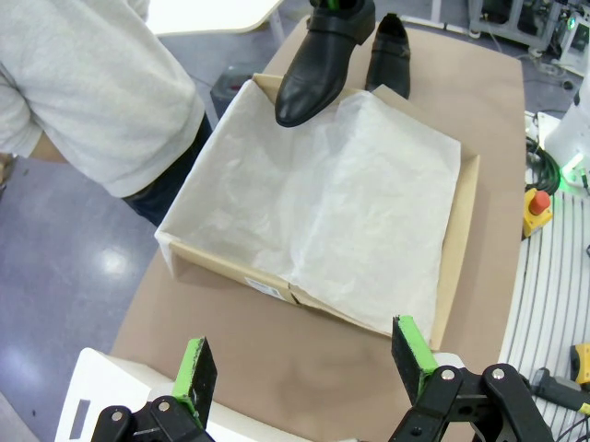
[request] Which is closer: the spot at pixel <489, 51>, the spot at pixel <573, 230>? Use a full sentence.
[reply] Of the spot at pixel <489, 51> and the spot at pixel <573, 230>, the lower depth value goes to the spot at pixel <573, 230>.
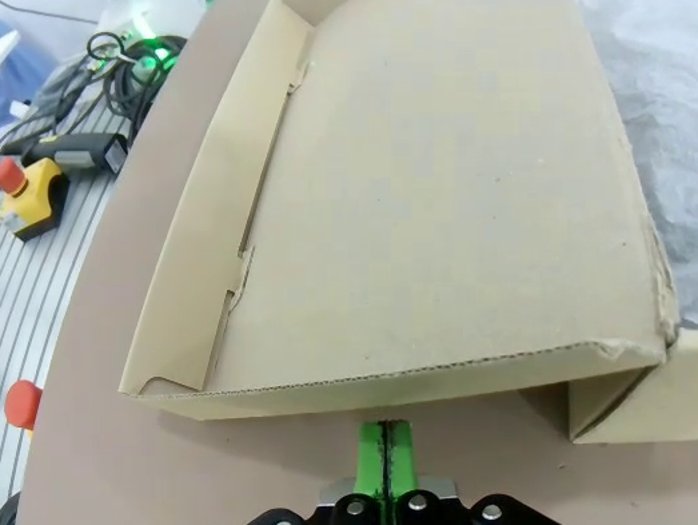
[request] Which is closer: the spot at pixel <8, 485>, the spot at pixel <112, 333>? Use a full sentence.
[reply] Of the spot at pixel <8, 485> and the spot at pixel <112, 333>, the lower depth value goes to the spot at pixel <112, 333>.
